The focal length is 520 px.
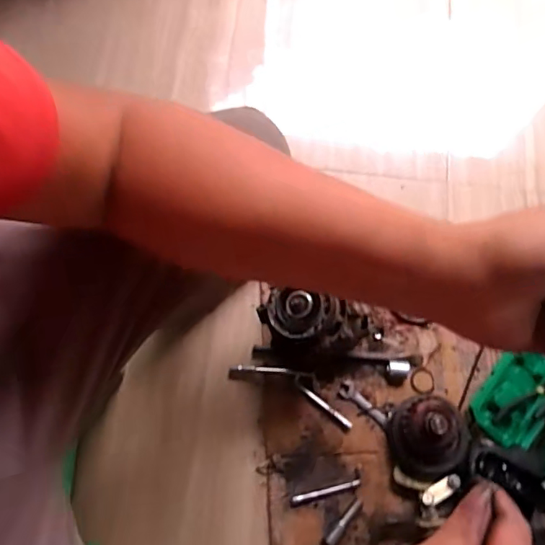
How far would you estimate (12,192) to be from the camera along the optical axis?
0.851ft

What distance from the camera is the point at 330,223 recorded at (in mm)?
295

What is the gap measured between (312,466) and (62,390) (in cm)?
48.2

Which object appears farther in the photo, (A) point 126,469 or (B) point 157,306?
(A) point 126,469

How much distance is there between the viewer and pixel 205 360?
2.734 feet

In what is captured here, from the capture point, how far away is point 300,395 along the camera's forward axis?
822 mm

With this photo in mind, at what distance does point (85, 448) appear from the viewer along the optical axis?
0.81 meters

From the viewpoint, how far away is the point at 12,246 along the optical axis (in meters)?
0.42

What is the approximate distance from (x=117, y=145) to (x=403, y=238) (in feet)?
0.56

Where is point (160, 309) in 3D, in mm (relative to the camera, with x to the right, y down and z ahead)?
(-93, 31, 433)

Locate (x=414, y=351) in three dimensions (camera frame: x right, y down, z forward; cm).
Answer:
(23.0, 12.8, 84.3)

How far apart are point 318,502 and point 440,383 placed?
0.874 feet

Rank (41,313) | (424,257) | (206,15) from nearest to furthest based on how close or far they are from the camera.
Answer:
(424,257) → (41,313) → (206,15)

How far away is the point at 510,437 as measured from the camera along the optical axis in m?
0.79

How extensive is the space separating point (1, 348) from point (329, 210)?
0.30m

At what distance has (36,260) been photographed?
417 mm

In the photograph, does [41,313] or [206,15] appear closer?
[41,313]

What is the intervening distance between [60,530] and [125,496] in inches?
15.22

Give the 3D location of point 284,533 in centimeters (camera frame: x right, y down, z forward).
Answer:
(1.8, 38.8, 77.2)

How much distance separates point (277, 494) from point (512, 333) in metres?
0.59

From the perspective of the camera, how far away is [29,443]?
412mm

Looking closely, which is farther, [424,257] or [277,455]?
[277,455]

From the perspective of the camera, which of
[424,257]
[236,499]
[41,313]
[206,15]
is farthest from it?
[206,15]
